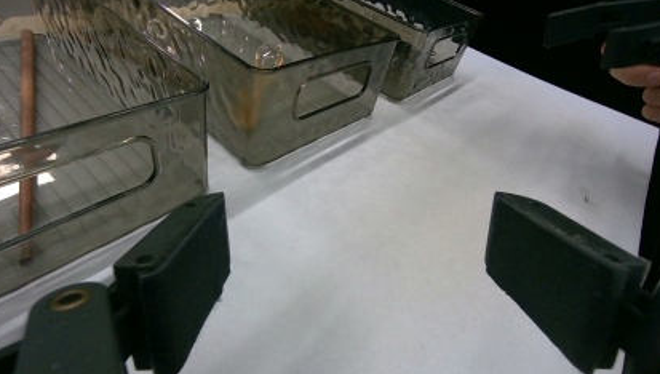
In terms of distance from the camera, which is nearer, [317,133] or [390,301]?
[390,301]

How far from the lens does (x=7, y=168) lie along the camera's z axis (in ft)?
0.40

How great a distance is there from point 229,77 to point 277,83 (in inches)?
1.21

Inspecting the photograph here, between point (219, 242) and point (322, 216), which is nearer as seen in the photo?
point (219, 242)

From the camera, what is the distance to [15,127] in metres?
0.23

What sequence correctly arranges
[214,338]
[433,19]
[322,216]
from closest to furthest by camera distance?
[214,338] → [322,216] → [433,19]

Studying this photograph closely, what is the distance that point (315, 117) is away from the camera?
263mm

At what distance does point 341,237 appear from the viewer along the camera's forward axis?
0.22 m

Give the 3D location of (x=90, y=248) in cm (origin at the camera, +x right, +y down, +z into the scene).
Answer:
(-12.1, 3.1, 17.3)

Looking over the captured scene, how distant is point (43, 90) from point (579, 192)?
455 millimetres

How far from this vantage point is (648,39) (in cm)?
21.3

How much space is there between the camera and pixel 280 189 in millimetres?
240

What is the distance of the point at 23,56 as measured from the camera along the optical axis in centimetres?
27.9

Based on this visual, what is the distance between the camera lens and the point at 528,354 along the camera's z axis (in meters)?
0.19

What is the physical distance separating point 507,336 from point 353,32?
0.879 ft

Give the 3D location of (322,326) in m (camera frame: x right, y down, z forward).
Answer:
(-0.004, 0.071, 0.175)

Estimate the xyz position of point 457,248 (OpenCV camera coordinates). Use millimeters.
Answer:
(86, 42, 234)

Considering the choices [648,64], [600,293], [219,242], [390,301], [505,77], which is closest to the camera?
[600,293]

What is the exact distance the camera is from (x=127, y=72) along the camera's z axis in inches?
9.17

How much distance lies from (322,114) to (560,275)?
215mm

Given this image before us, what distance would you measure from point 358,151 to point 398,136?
0.05 m

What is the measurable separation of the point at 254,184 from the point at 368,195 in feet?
0.27

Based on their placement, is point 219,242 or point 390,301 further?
point 390,301
